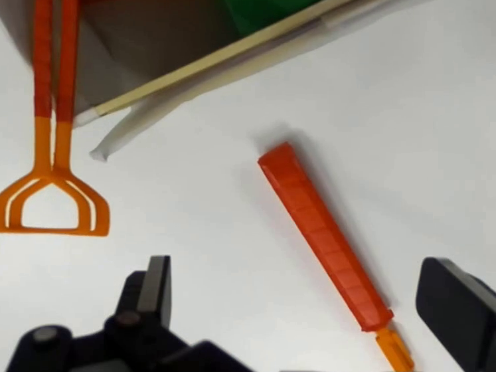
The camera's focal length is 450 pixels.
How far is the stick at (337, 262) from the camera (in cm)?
27.0
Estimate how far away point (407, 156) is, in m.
0.261
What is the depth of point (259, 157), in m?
0.261
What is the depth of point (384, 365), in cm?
31.0
